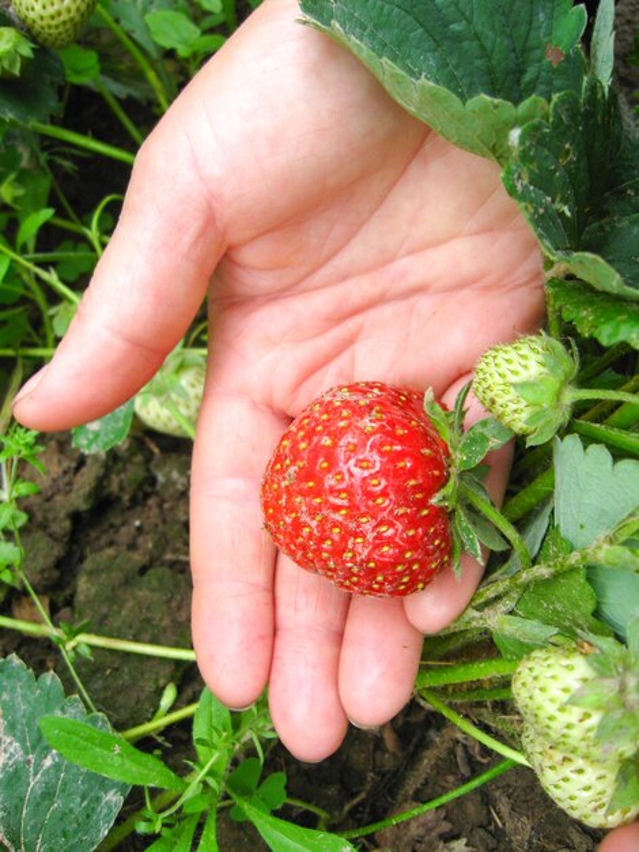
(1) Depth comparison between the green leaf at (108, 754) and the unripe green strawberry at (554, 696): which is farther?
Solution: The green leaf.
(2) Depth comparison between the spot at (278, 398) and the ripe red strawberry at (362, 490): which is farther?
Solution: The spot at (278, 398).
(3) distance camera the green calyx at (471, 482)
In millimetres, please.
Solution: About 325 millimetres.
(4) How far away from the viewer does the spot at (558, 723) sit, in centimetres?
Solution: About 29.0 centimetres.
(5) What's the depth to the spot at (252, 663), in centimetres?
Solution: About 35.4 centimetres.
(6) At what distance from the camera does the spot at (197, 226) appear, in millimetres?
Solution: About 345 millimetres.
